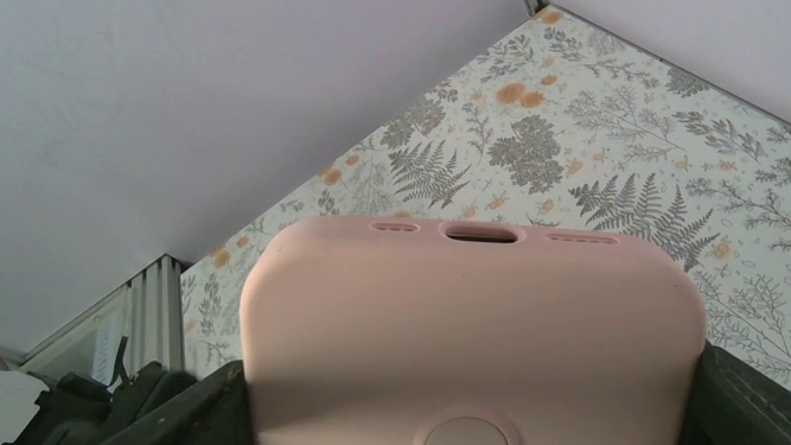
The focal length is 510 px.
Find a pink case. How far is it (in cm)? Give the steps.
Position in the image: (413, 329)
Edges: (243, 349), (701, 349)
Size in the image = 701 − 243 = 458 px
Real size ≈ 7.2 cm
Depth = focal length × real size / size in the image = 510 × 7.2 / 458 = 8.0 cm
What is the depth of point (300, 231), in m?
0.079
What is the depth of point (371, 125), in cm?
84.7
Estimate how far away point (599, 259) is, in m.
0.079
